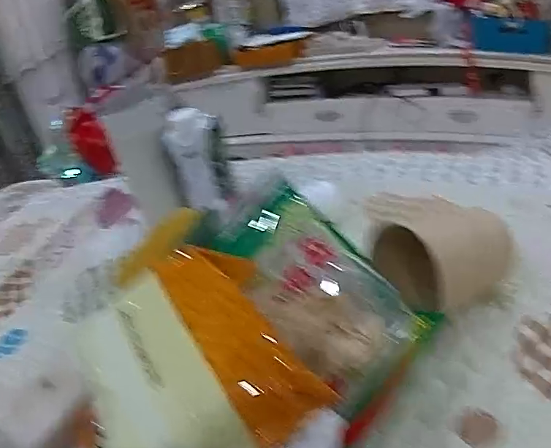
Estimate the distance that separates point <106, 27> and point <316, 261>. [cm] Close to 245.4 cm.
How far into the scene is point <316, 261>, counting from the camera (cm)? About 24.3 cm from the camera.
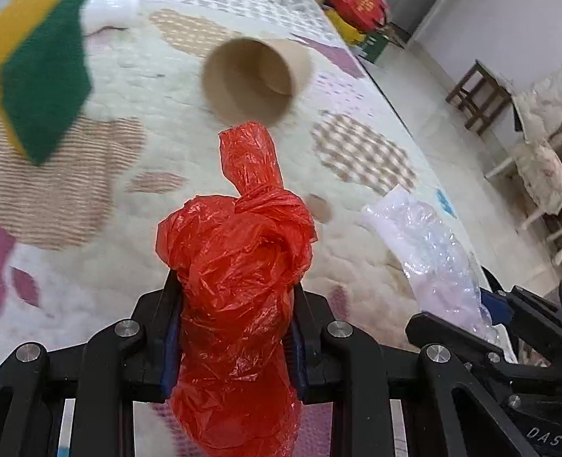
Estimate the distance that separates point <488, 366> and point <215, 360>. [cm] Close to 12.2 cm.
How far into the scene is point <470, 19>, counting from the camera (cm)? About 234.3 cm from the camera.
